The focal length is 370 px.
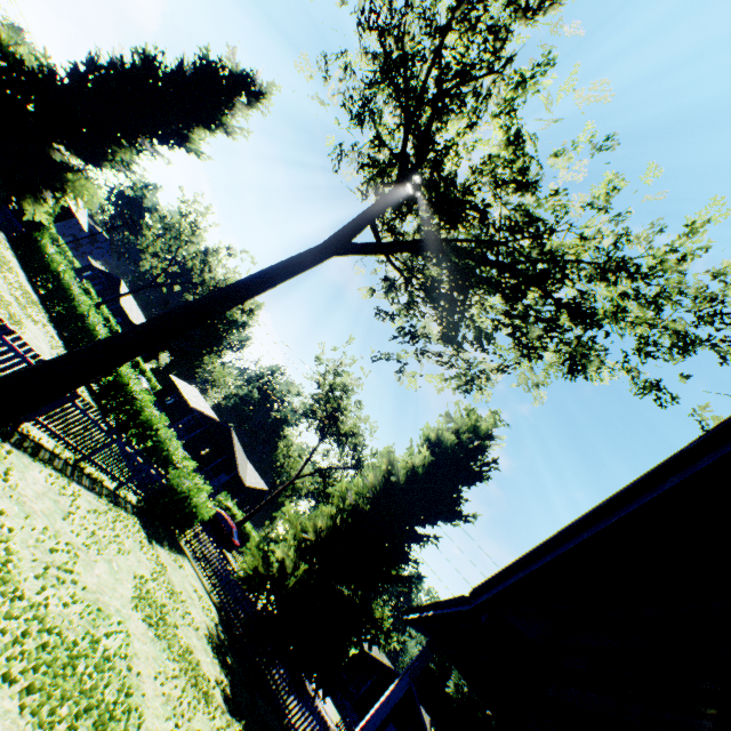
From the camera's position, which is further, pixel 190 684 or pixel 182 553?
pixel 182 553

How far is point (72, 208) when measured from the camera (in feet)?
87.2

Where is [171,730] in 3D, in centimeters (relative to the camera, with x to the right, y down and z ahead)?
(-355, 669, 670)

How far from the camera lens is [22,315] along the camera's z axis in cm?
1575

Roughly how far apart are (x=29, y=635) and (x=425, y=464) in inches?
584

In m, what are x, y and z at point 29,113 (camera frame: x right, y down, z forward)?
(-20.07, -15.03, 21.81)

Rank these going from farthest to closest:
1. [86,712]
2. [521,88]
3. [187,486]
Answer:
[187,486]
[521,88]
[86,712]

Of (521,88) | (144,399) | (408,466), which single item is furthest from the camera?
(144,399)

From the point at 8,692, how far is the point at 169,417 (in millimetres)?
53030

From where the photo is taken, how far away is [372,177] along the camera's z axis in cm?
1722

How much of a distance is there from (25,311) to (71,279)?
974cm

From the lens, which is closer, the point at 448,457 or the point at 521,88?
the point at 521,88

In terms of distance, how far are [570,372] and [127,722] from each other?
39.2 ft

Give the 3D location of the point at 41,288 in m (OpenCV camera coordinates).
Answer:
(-21.54, -5.13, 24.31)

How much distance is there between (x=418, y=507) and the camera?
1711 cm

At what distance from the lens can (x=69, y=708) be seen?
4848 millimetres

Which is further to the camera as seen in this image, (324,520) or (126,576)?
(324,520)

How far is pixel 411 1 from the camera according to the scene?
1345cm

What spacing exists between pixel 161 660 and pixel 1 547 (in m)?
4.63

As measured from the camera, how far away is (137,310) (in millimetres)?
67438

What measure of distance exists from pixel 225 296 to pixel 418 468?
13299mm

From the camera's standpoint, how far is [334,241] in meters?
9.92

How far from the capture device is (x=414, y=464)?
18.1m
